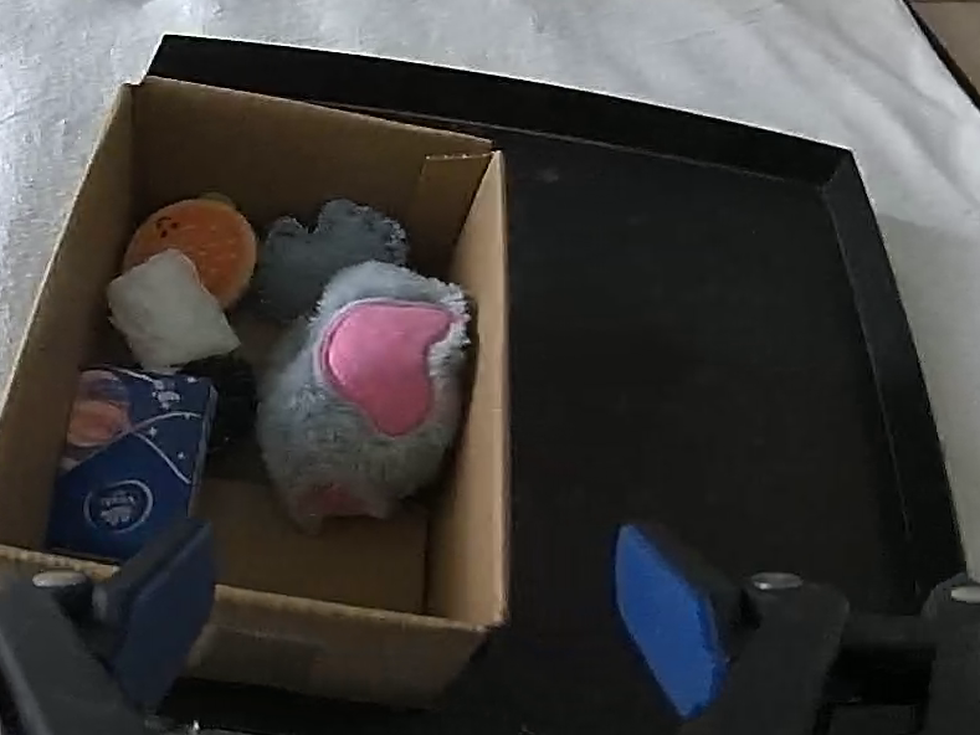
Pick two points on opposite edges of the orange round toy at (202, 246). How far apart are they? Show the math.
True size ≈ 4.8 cm
Edge pixels: (143, 223), (254, 266)
Apparent size = √((254 - 143)² + (266 - 223)²) = 119 px
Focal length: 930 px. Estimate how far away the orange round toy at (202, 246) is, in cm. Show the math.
Depth = focal length × true size / apparent size = 930 × 4.8 / 119 = 37.5 cm
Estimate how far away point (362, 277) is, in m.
0.321
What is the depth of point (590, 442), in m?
0.391
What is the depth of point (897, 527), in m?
0.388
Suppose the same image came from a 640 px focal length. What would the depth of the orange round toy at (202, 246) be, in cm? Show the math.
Depth = focal length × true size / apparent size = 640 × 4.8 / 119 = 25.8 cm
